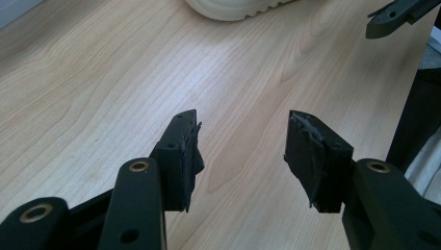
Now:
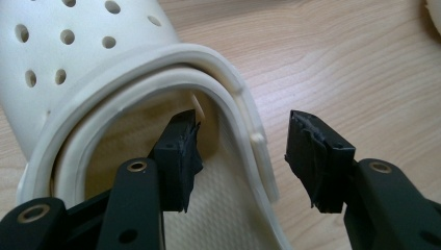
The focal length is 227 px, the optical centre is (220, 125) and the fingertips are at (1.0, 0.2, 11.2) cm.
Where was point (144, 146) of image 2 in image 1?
out of view
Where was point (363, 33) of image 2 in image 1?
[132, 47]
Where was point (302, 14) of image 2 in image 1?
[53, 58]
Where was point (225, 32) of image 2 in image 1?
out of view
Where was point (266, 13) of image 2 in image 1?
[6, 78]
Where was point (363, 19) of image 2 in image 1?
[127, 31]
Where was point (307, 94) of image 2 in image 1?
[87, 147]
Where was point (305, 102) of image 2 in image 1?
[86, 158]
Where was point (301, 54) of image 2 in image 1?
[66, 106]
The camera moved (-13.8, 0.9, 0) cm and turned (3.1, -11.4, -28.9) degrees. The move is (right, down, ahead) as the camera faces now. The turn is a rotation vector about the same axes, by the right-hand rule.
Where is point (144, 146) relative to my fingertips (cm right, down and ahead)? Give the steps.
Match in image 1: out of view, so can't triangulate
Depth by eye ≈ 15.1 cm
Right of the camera = (x − centre x) × depth ÷ focal length = (144 − 220) × 15.1 ÷ 227 = -5.1 cm
Down from the camera = (y − centre y) × depth ÷ focal length = (146 − 125) × 15.1 ÷ 227 = 1.4 cm
From the fingertips = (right, down, depth) − fingertips = (-5.1, 1.4, 15.1) − (1.0, 0.2, 11.2) = (-6.1, 1.2, 3.9) cm
Between the fingers? no
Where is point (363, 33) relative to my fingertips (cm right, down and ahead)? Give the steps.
Match in image 1: (132, 47)
Lens distortion: small
With the camera's turn undone = (132, 47) rotated by (-3.1, 11.4, 28.9) degrees = (222, 43)
Disparity in x = 222 − 363 = -141 px
Pixels from centre = 222 − 220 = 2 px
Depth = (focal length × move right − pixels from centre × move ahead) ÷ disparity = (227 × (-13.8) − 2 × 0) ÷ (-141) = (-3132.6 − 0) ÷ (-141) = -3132.6 ÷ (-141) = 22.2 cm
Right of the camera ≈ 14.2 cm
Down from the camera ≈ -9.0 cm
From the fingertips = (right, down, depth) − fingertips = (14.2, -9.0, 22.2) − (1.0, 0.2, 11.2) = (13.2, -9.2, 11.0) cm
Between the fingers? no
